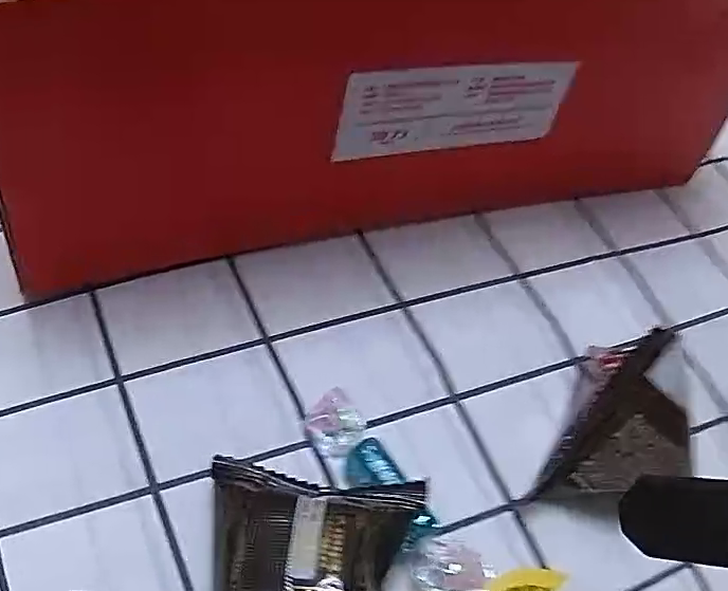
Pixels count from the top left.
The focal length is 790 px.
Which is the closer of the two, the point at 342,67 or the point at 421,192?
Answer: the point at 342,67
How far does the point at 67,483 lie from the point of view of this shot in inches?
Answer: about 8.0 inches
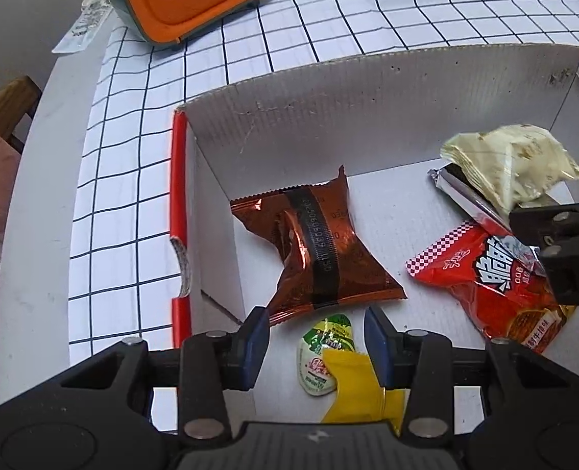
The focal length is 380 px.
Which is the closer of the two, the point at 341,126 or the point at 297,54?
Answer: the point at 341,126
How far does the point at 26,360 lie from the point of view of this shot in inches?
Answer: about 10.7 inches
